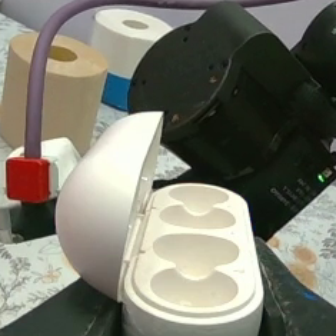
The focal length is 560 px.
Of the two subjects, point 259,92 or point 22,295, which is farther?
point 22,295

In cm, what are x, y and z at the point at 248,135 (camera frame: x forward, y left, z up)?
(24.4, -3.5, 1.4)

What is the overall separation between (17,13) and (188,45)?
82.6 cm

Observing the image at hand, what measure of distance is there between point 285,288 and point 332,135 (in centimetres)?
17.4

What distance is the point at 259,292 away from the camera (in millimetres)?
97

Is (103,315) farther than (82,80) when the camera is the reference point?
No

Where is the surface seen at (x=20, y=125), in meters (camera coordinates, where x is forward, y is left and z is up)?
(0.609, 0.157, 0.046)

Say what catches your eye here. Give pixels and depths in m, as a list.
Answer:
- charging case (189,262): 0.102 m

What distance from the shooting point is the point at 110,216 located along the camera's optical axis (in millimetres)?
93

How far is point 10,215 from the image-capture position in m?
0.254

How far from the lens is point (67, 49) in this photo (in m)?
0.629

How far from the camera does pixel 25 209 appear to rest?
25.5 centimetres

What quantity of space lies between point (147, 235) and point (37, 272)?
402mm

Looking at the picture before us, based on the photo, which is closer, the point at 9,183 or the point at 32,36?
the point at 9,183

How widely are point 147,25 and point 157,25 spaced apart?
0.017 metres

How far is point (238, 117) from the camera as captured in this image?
236 mm

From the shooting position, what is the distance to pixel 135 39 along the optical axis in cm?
73.0

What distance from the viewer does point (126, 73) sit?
2.464ft
